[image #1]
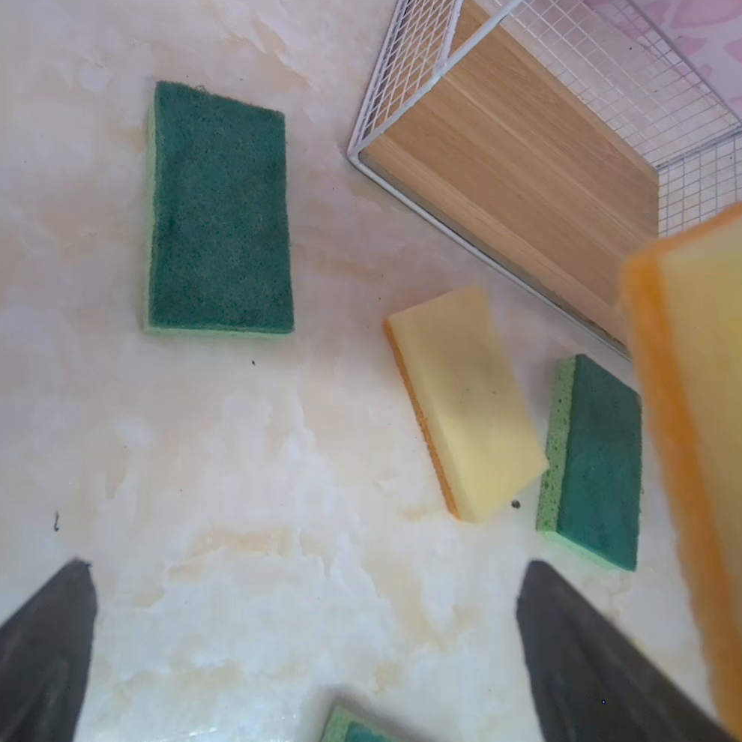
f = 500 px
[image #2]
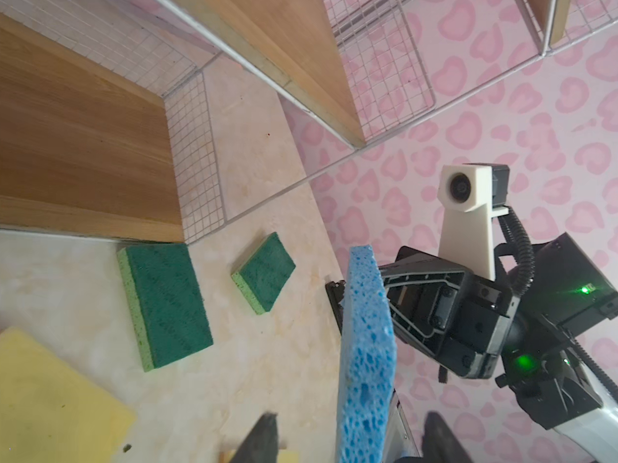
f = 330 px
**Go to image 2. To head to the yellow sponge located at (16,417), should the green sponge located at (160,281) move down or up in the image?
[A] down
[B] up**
A

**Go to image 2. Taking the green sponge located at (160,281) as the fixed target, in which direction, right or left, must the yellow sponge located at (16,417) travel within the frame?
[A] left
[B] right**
B

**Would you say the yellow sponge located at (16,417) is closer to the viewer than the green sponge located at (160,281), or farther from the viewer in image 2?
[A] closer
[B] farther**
A

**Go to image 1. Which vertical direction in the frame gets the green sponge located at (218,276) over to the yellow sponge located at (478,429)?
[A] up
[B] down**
B

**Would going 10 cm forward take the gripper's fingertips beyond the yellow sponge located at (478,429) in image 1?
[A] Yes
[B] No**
B

